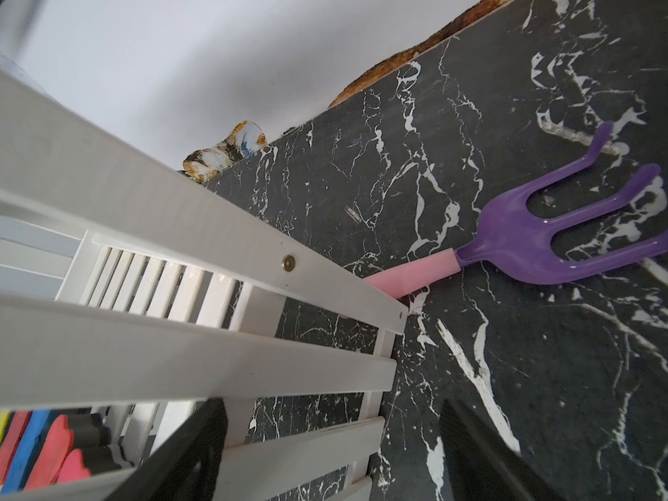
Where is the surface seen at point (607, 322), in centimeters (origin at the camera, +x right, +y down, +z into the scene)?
(15.2, 3.8, 15.6)

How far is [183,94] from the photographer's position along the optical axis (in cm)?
39.6

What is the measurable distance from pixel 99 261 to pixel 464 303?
0.327m

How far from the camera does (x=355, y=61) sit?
349mm

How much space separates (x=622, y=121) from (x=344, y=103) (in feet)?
0.858

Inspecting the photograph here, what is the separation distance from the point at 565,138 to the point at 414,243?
0.401 ft

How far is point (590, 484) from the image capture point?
14.0cm

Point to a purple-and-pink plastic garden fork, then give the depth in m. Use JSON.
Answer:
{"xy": [512, 236], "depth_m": 0.187}

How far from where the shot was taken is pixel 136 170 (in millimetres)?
70

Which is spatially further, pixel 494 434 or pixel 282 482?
pixel 282 482

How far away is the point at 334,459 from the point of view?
149 mm

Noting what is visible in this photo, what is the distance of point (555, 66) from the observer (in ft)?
0.712

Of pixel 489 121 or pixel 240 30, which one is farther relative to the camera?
pixel 240 30

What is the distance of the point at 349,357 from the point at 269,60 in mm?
351

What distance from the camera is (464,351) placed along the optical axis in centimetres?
19.1

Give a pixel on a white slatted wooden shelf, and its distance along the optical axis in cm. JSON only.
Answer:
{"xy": [170, 234], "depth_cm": 7.7}

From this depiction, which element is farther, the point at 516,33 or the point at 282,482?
the point at 516,33

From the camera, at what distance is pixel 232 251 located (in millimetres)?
91

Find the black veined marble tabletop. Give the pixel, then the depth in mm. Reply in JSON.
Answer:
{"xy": [595, 369], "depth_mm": 152}

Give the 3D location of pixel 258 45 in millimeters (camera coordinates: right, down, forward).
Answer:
(-90, -229, 338)
